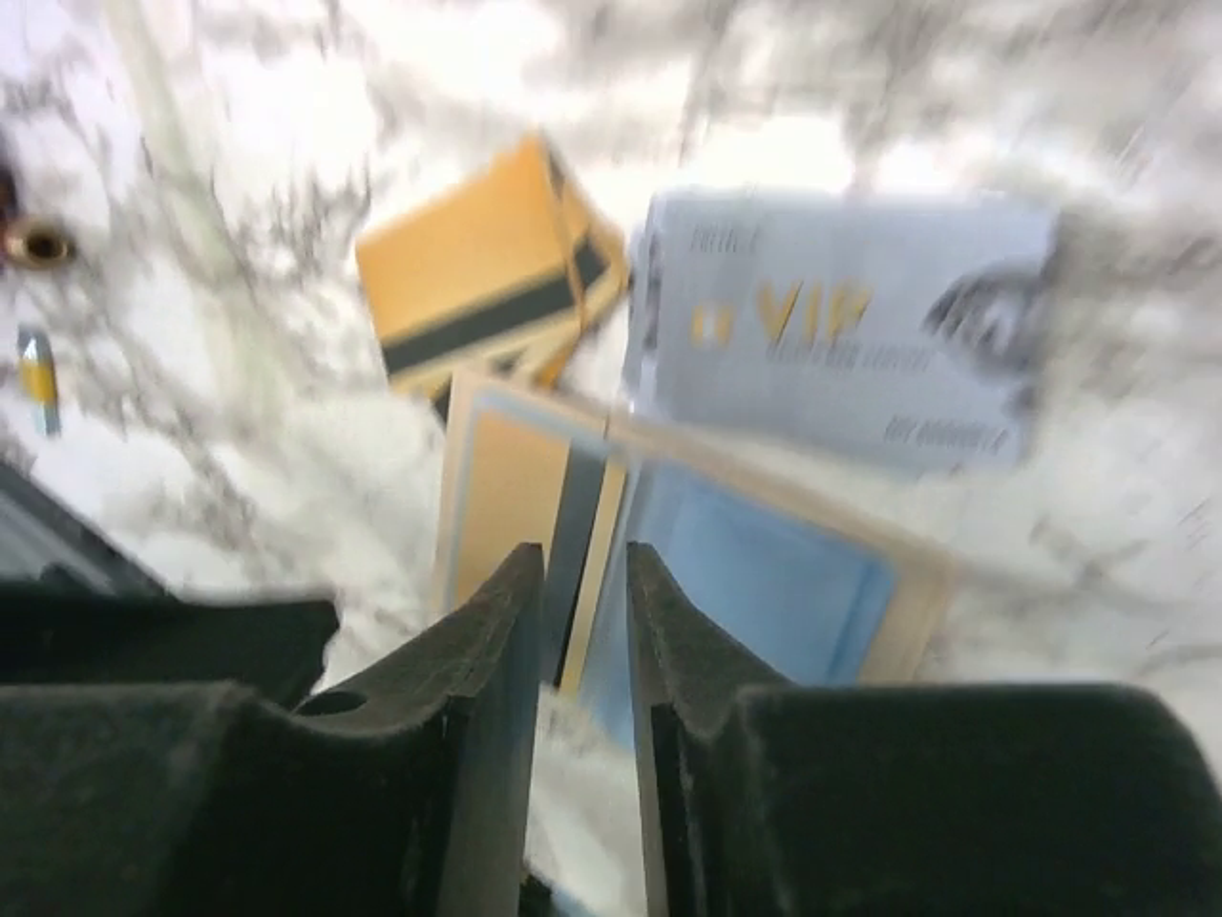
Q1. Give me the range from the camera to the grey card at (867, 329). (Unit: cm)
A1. The grey card at (867, 329) sits about 17.2 centimetres away.

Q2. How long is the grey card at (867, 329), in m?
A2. around 0.098 metres

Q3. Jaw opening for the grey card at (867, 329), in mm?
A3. Somewhere near 58 millimetres.

